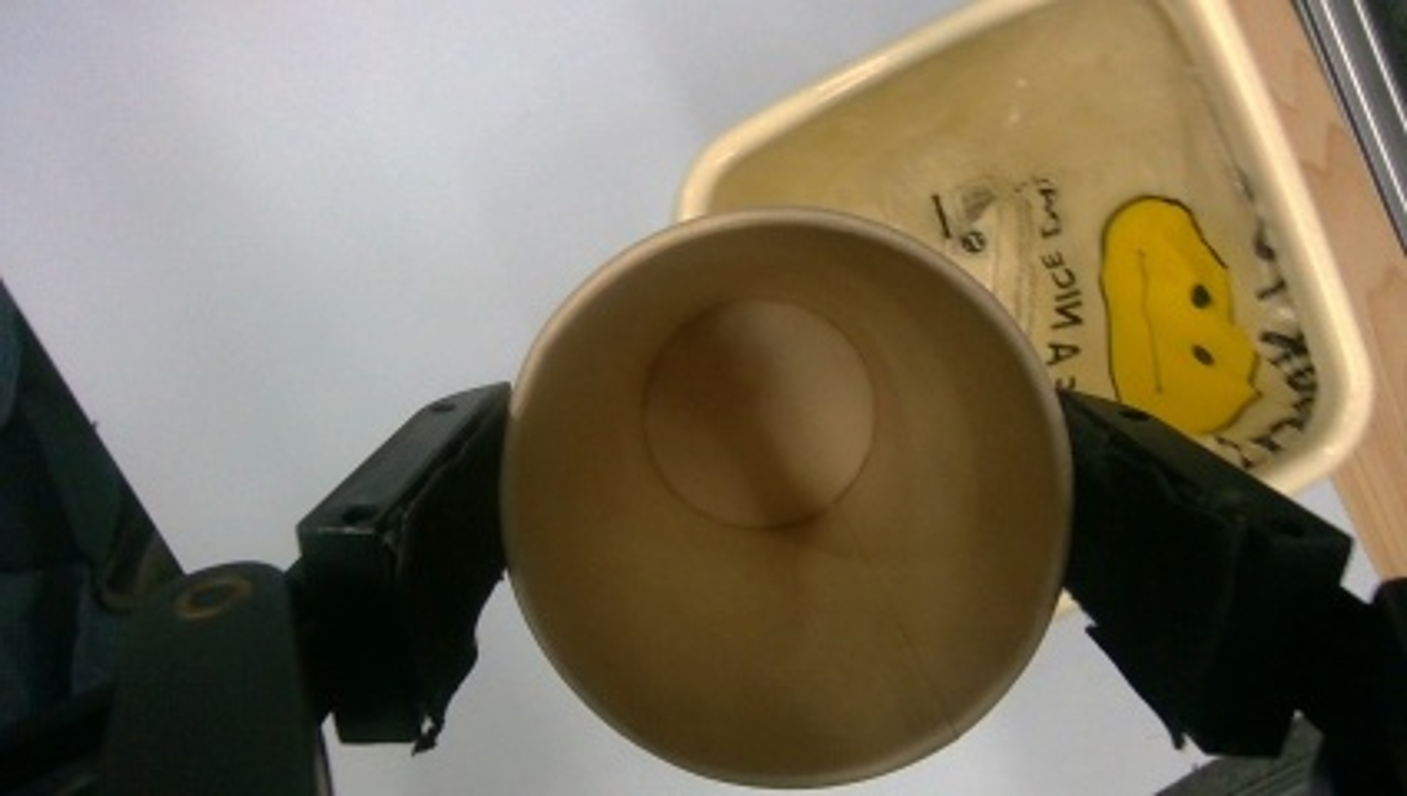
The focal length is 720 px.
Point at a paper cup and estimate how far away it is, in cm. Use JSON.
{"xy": [781, 499], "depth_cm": 16.9}
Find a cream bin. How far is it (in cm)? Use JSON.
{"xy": [1262, 313], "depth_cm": 21.1}
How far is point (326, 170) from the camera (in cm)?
32.0
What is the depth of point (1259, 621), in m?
0.07
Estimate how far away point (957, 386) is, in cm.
10.6
